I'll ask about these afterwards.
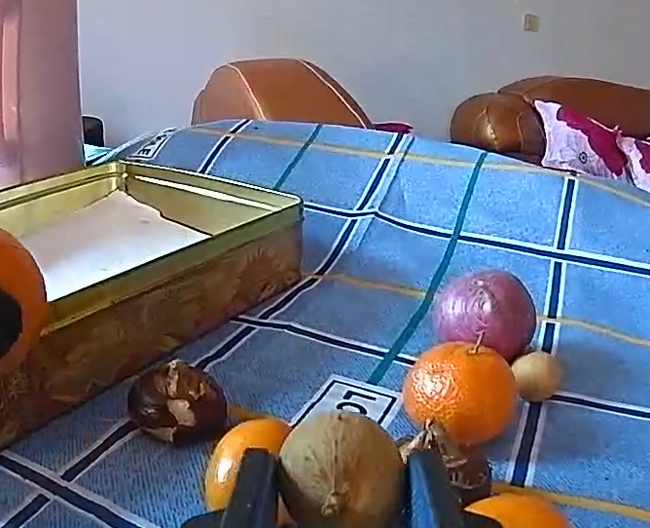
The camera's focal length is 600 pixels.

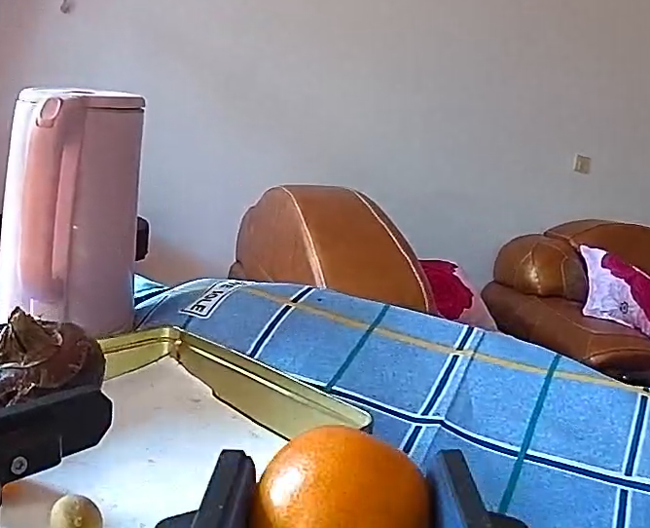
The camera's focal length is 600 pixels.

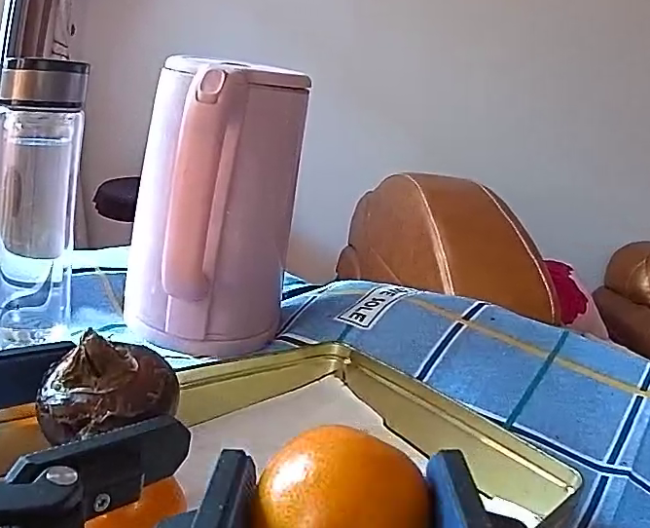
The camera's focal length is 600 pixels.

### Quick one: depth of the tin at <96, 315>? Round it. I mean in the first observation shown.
Around 25cm.

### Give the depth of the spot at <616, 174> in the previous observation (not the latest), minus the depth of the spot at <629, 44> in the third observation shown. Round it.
48cm.

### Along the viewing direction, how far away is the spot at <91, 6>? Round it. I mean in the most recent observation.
Around 231cm.

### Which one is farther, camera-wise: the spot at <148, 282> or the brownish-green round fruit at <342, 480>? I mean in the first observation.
The spot at <148, 282>.

